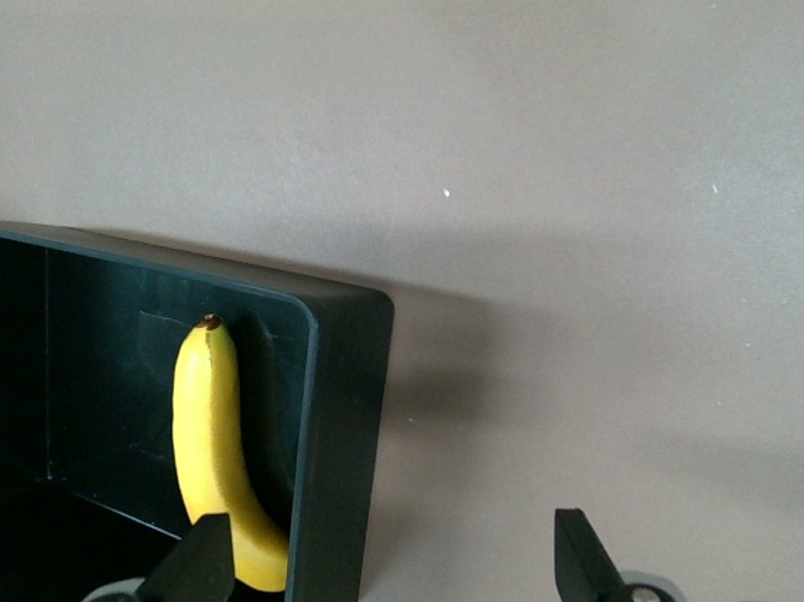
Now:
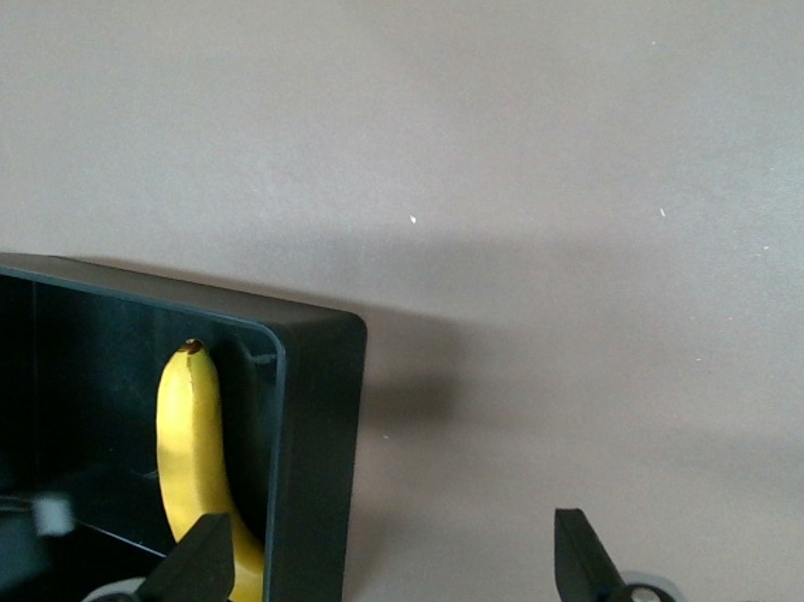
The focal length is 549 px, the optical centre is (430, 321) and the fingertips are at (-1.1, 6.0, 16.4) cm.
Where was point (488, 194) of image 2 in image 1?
[527, 167]
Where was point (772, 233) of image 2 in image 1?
out of view
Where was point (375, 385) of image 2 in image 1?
[400, 366]
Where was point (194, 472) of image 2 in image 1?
[211, 453]
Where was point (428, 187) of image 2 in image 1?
[463, 159]
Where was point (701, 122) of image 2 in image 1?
[762, 91]
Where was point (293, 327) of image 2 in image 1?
[324, 300]
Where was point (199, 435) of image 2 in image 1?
[217, 415]
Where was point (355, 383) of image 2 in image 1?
[381, 364]
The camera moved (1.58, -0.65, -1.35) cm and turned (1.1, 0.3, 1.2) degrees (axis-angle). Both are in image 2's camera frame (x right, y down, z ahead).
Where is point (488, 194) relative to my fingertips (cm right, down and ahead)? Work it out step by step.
Match in image 1: (527, 167)
Lens distortion: small
Corrected for the turn = (527, 167) rotated by (-1.1, -0.3, -1.2) degrees = (520, 176)
Disparity in x = 520 - 488 = 32 px
Pixels from centre = 520 - 430 = 90 px
Depth = (focal length · move right - pixels from centre · move ahead) / disparity = (549 · 1.58 - 90 · (-1.35)) / 32 = (867.42 - (-121.5)) / 32 = 988.92 / 32 = 30.9 cm
Right of the camera = (x - centre x) · depth / focal length = (488 - 430) · 30.9 / 549 = 3.3 cm
Down from the camera = (y - centre y) · depth / focal length = (194 - 321) · 30.9 / 549 = -7.1 cm
Offset = (right, down, depth) - fingertips = (3.3, -7.1, 30.9) - (-1.1, 6.0, 16.4) = (4.4, -13.1, 14.5) cm
Would the fingertips close on that exact spot? no
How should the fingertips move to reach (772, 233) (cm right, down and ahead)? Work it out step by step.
Match in image 1: out of view, so can't triangulate
Estimated depth ≈ 25.6 cm
Right of the camera ≈ 16.1 cm
Down from the camera ≈ -4.1 cm
Offset = (right, down, depth) - fingertips = (16.1, -4.1, 25.6) - (-1.1, 6.0, 16.4) = (17.2, -10.1, 9.2) cm
Would the fingertips close on that exact spot? no
